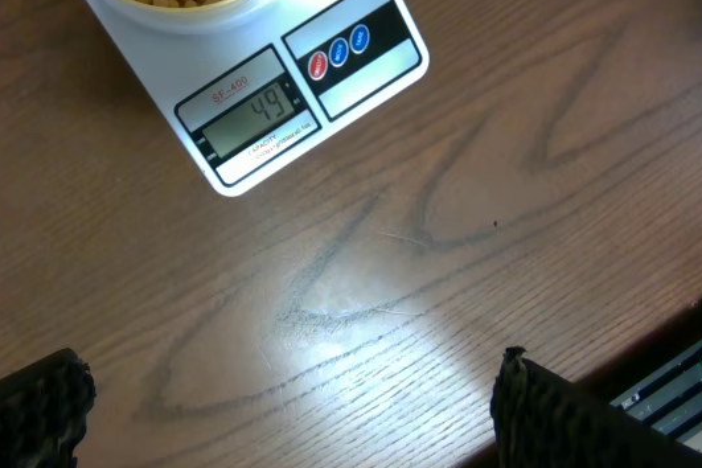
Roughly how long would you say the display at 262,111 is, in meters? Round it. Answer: roughly 0.05 meters
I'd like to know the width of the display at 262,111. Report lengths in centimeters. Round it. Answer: roughly 2 centimeters
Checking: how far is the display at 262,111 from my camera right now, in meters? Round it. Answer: roughly 0.25 meters
